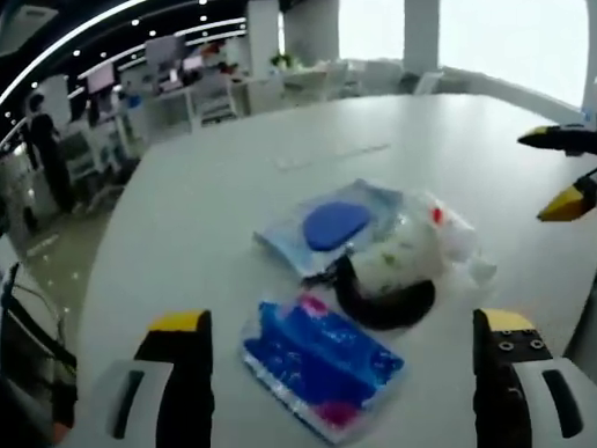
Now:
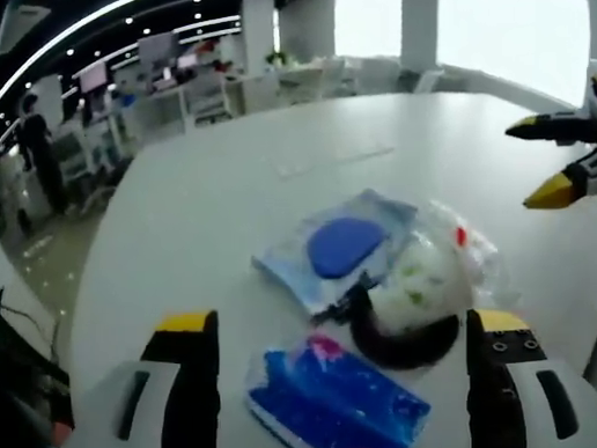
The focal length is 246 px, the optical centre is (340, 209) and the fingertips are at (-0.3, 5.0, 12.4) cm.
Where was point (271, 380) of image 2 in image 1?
[264, 332]
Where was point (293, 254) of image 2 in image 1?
[290, 230]
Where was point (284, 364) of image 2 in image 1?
[275, 316]
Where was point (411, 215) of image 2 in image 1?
[396, 200]
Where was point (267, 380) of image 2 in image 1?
[261, 332]
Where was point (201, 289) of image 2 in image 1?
[205, 269]
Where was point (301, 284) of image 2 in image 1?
[295, 255]
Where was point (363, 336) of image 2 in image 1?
[347, 299]
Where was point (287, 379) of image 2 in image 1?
[278, 330]
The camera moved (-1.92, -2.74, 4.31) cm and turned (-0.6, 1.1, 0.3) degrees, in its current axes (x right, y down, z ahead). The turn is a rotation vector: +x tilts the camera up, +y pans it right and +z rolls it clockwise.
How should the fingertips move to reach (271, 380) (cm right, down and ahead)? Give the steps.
Match in image 1: (264, 332)
Lens distortion: too large to triangulate
Estimated depth ~ 15.6 cm
Right of the camera ~ -5.6 cm
Down from the camera ~ 13.6 cm
From the fingertips = (right, down, depth) - fingertips = (-5.6, 13.6, 15.6) - (-0.3, 5.0, 12.4) = (-5.3, 8.6, 3.2) cm
Between the fingers? no
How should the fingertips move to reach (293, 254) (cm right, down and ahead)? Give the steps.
Match in image 1: (290, 230)
Lens distortion: small
Without the rotation = (290, 230) rotated by (0.6, -1.1, -0.3) degrees = (285, 228)
Shift in y = 228 - 254 = -26 px
Pixels from centre = 228 - 209 = 19 px
Depth = (focal length * move down - pixels from centre * move ahead) / shift = (246 * (-2.74) - 19 * 4.31) / (-26) = (-674.04 - 81.89) / (-26) = -755.93 / (-26) = 29.1 cm
Right of the camera ~ -5.8 cm
Down from the camera ~ 5.4 cm
From the fingertips = (right, down, depth) - fingertips = (-5.8, 5.4, 29.1) - (-0.3, 5.0, 12.4) = (-5.5, 0.4, 16.7) cm
Between the fingers? no
